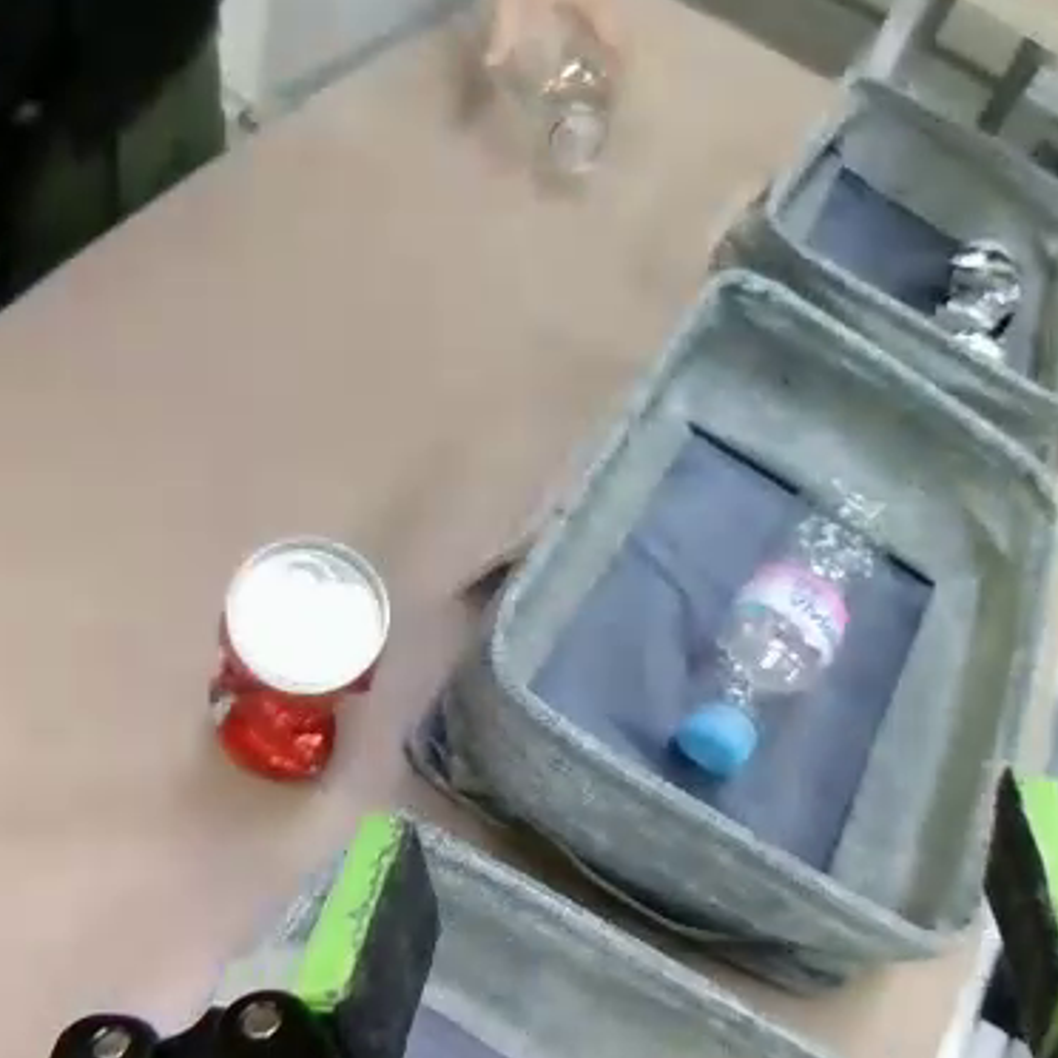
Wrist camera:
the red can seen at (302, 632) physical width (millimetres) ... 49
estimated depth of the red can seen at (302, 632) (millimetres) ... 322
